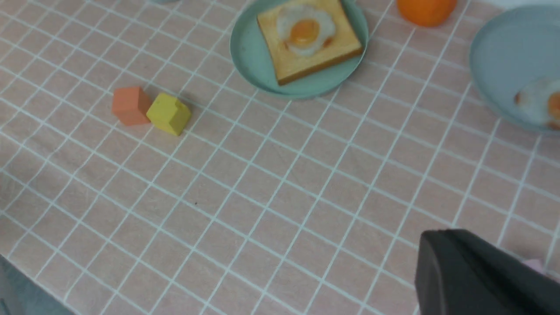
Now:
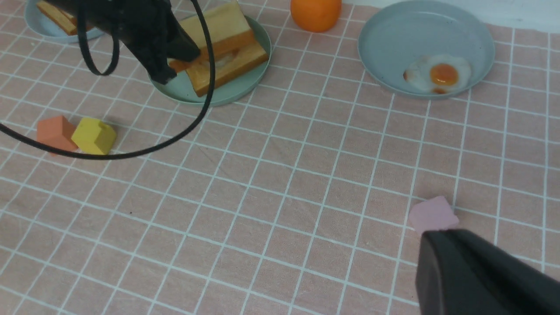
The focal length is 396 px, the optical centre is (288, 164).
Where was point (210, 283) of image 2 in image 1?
[265, 298]
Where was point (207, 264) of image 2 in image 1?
[264, 276]
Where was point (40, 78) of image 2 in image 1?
[120, 36]
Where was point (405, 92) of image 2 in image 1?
[513, 119]
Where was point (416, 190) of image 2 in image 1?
[506, 240]
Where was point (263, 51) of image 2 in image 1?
[359, 44]
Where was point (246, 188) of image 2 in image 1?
[315, 200]
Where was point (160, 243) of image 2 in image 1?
[220, 242]
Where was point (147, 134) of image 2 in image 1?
[222, 119]
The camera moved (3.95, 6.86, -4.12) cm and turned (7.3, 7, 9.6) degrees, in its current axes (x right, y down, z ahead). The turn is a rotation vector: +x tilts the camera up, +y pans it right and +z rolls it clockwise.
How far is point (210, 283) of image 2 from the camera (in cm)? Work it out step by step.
Same point in image 1: (265, 298)
Lens distortion: small
With the camera's turn undone = (265, 298) rotated by (-7.3, -7, -9.6) degrees = (242, 365)
Shift in y = 365 − 283 = 82 px
Pixels from centre = 365 − 164 = 201 px
Depth = (focal length × move down − pixels from centre × move ahead) / shift = (396 × 6.86 − 201 × (-4.12)) / 82 = (2716.56 − (-828.12)) / 82 = 3544.68 / 82 = 43.2 cm
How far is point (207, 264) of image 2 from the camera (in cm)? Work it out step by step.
Same point in image 1: (264, 276)
Lens distortion: small
With the camera's turn undone = (264, 276) rotated by (-7.3, -7, -9.6) degrees = (237, 341)
Shift in y = 341 − 264 = 77 px
Pixels from centre = 341 − 164 = 177 px
Depth = (focal length × move down − pixels from centre × move ahead) / shift = (396 × 6.86 − 177 × (-4.12)) / 77 = (2716.56 − (-729.24)) / 77 = 3445.8 / 77 = 44.8 cm
